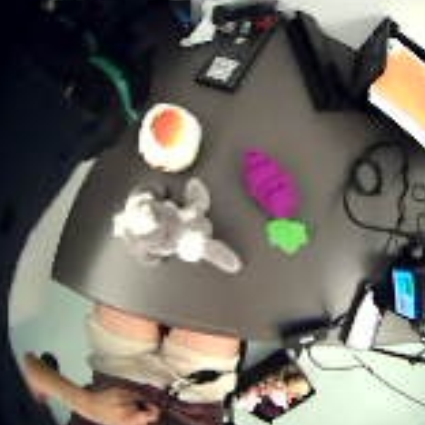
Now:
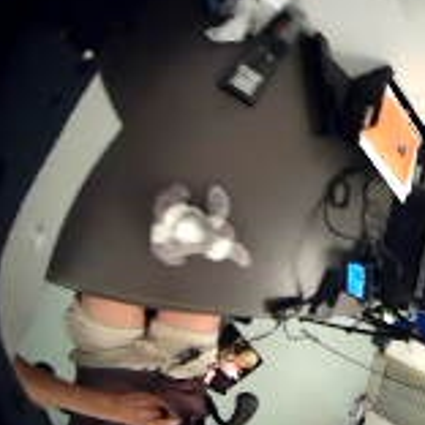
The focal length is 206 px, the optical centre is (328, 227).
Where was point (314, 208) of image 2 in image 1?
[333, 198]
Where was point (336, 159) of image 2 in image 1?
[357, 137]
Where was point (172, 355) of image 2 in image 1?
[184, 375]
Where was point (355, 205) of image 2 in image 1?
[391, 191]
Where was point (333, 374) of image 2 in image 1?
[404, 406]
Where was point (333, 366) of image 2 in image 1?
[403, 398]
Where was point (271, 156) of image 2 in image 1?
[261, 140]
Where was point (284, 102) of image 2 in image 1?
[274, 83]
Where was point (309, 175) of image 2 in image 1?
[322, 160]
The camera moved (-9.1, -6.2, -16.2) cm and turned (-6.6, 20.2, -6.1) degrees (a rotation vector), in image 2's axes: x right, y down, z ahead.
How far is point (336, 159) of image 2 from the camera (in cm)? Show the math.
Same point in image 1: (357, 137)
Lens distortion: too large to triangulate
Depth ≈ 56.5 cm
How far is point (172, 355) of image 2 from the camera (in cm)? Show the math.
Same point in image 1: (184, 375)
Lens distortion: too large to triangulate
Depth ≈ 39.7 cm
